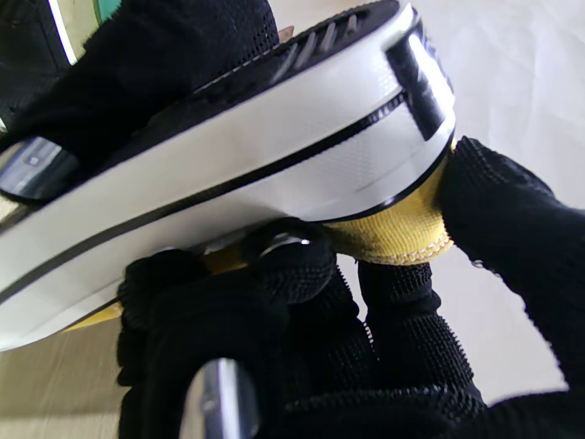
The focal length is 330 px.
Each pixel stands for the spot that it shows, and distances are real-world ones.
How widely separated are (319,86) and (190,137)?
0.112 feet

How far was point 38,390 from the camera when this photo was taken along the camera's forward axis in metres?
0.316

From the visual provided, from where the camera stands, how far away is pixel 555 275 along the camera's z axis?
5.8cm

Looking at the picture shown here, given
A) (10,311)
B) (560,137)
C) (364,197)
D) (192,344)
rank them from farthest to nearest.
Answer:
(560,137) > (10,311) > (364,197) > (192,344)

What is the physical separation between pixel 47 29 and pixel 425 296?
0.925 ft

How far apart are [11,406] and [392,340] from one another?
33.3cm

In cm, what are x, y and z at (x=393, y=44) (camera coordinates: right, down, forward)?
(2.2, -3.9, 7.1)

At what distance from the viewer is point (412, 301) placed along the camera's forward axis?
0.114m

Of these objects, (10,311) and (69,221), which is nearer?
(69,221)

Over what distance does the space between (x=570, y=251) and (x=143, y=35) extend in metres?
0.132

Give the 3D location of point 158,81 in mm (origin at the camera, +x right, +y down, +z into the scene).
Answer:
(-44, -45, 114)

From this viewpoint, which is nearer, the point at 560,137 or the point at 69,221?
the point at 69,221

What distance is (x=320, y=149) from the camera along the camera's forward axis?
0.080 metres

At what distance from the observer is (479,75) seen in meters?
0.612

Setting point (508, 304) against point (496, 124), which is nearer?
point (508, 304)

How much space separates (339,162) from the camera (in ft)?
0.265

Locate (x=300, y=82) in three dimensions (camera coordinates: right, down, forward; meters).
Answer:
(0.002, -0.031, 0.074)

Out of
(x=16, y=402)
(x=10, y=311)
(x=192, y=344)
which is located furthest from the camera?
(x=16, y=402)

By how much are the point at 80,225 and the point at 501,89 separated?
712 millimetres

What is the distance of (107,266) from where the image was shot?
11.3 cm

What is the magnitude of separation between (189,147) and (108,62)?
0.175ft

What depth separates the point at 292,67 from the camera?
78 mm

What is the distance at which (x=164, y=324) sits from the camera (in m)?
0.069
